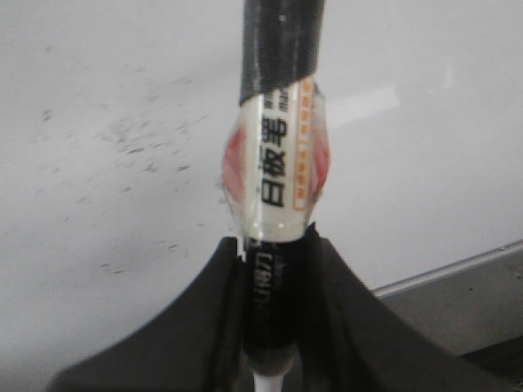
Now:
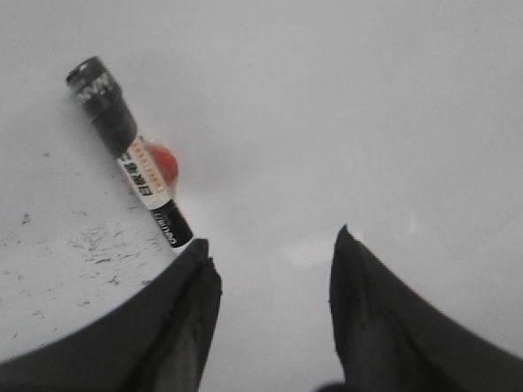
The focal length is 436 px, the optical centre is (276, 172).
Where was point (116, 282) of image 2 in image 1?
[153, 169]
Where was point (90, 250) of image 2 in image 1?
[120, 141]
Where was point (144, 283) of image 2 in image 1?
[181, 168]
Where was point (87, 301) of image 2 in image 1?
[128, 188]
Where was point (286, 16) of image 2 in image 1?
out of view
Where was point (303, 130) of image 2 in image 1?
out of view
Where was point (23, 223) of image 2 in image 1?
[45, 119]
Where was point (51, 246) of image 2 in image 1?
[80, 139]
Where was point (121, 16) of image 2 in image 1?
out of view
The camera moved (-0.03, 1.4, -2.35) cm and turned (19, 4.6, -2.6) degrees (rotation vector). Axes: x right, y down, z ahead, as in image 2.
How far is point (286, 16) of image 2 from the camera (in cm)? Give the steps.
Same point in image 1: out of view, so can't triangulate
Depth ≈ 23.4 cm
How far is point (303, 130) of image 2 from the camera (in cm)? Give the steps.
Same point in image 1: out of view, so can't triangulate
Depth ≈ 26.5 cm
